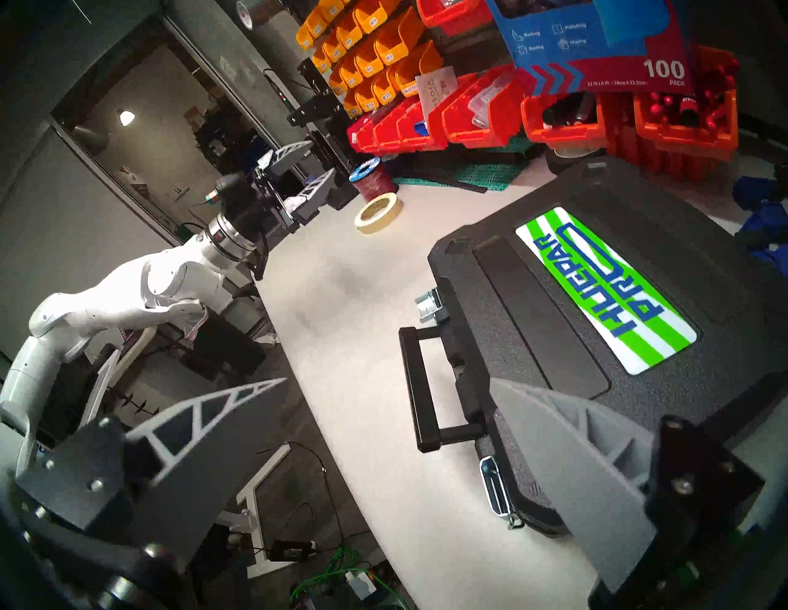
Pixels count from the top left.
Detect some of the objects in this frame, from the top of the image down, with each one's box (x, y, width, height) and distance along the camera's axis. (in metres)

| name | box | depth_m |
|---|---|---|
| orange plastic storage bin | [353, 0, 47, 34] | 0.515 |
| orange plastic storage bin | [417, 0, 76, 36] | 0.302 |
| orange plastic storage bin | [375, 6, 50, 59] | 0.561 |
| orange plastic storage bin | [305, 8, 23, 31] | 0.607 |
| orange plastic storage bin | [336, 11, 28, 39] | 0.589 |
| orange plastic storage bin | [296, 23, 18, 26] | 0.688 |
| orange plastic storage bin | [354, 36, 30, 42] | 0.644 |
| orange plastic storage bin | [394, 40, 49, 57] | 0.523 |
| orange plastic storage bin | [311, 47, 21, 26] | 0.742 |
| orange plastic storage bin | [340, 54, 23, 35] | 0.705 |
| orange plastic storage bin | [328, 63, 20, 33] | 0.781 |
| orange plastic storage bin | [442, 65, 83, 83] | 0.393 |
| orange plastic storage bin | [372, 65, 27, 40] | 0.661 |
| orange plastic storage bin | [397, 74, 80, 76] | 0.508 |
| orange plastic storage bin | [355, 79, 25, 33] | 0.743 |
| orange plastic storage bin | [521, 95, 86, 55] | 0.289 |
| green mat | [394, 136, 140, 55] | 0.536 |
| masking tape roll | [355, 193, 48, 41] | 0.710 |

